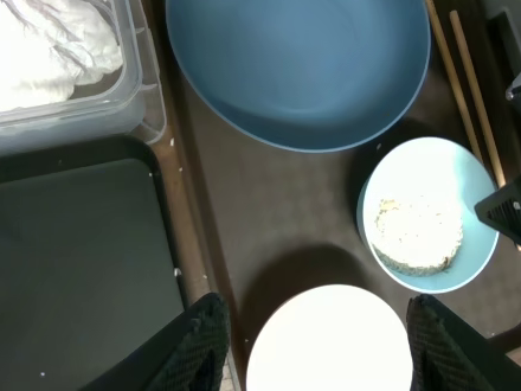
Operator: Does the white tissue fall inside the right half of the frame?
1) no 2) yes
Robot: 1)
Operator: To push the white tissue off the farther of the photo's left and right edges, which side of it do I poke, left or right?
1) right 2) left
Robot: 2)
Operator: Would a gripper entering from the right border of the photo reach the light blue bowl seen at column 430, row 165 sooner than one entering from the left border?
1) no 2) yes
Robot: 2)
